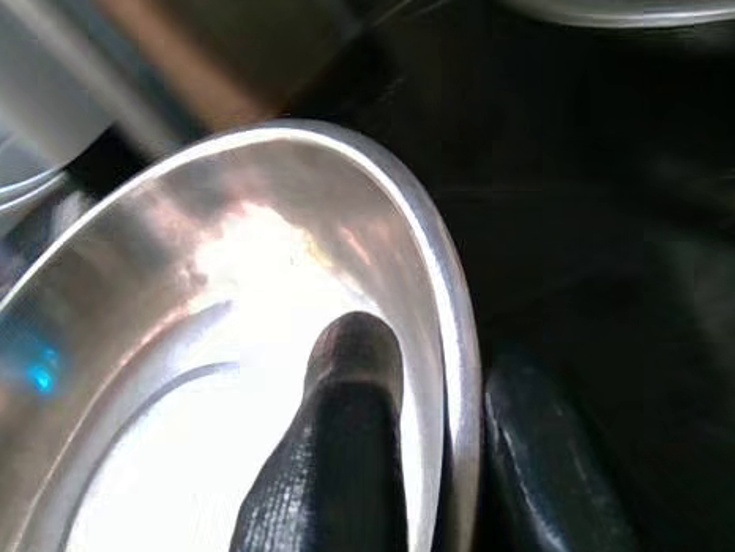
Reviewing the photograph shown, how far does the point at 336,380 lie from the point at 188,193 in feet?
0.355

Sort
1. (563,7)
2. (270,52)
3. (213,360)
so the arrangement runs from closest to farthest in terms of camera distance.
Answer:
(563,7) → (213,360) → (270,52)

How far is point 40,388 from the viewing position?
19.1 cm

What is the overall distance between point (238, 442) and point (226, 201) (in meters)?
0.063

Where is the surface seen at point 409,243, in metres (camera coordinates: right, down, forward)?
(0.007, -0.005, 0.110)

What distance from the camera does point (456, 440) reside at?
7.5 cm

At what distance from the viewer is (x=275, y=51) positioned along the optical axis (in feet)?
0.844

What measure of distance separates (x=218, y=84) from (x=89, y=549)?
17.3 centimetres

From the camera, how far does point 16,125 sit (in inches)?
13.01

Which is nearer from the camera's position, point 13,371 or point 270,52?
point 13,371

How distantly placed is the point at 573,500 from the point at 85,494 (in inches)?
6.31

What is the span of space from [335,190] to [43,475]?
13.2cm

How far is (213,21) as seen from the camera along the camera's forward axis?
0.240m

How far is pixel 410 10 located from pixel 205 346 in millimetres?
187

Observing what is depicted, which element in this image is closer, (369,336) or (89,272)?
(369,336)

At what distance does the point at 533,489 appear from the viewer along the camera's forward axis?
0.062m

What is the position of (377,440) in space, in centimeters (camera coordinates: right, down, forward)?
(0.1, 1.8, 6.8)

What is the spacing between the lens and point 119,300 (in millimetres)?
189

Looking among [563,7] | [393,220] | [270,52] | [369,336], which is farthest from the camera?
[270,52]

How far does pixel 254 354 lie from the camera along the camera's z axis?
165 millimetres

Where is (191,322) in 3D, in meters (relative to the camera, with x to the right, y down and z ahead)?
(-0.053, 0.014, 0.185)

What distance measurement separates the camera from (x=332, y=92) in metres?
0.274

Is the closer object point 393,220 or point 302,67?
point 393,220
